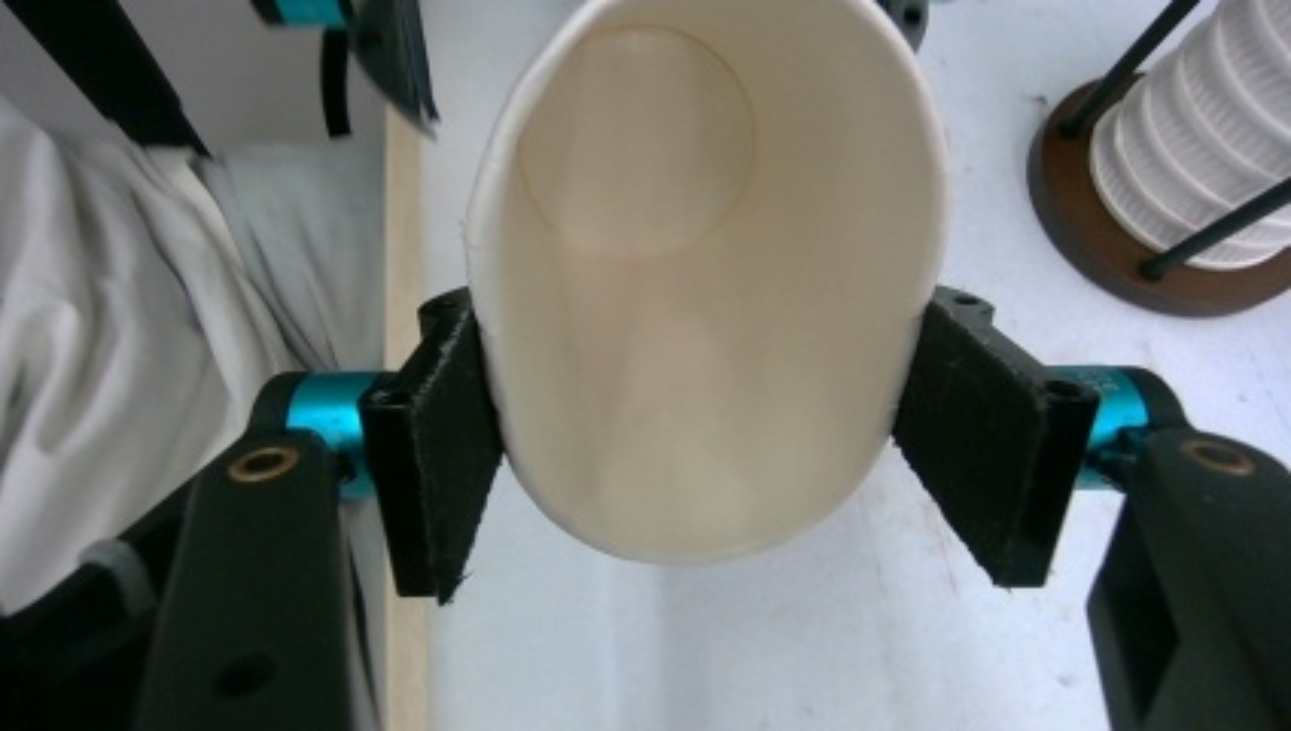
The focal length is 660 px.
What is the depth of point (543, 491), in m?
0.10
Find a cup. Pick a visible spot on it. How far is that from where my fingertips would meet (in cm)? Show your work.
Where the fingertips would meet: pixel (697, 402), depth ~ 11.2 cm
Cup: pixel (686, 260), depth ~ 15.9 cm
Forward = object depth - fingertip depth = 15.9 - 11.2 = 4.7 cm
Right of the fingertips ~ 0.1 cm
Down from the fingertips ~ -3.1 cm
Distance = sqrt(forward**2 + right**2 + down**2) = sqrt(4.7**2 + 0.1**2 + (-3.1)**2) = 5.6 cm
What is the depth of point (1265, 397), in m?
0.24
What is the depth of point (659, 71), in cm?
13.7
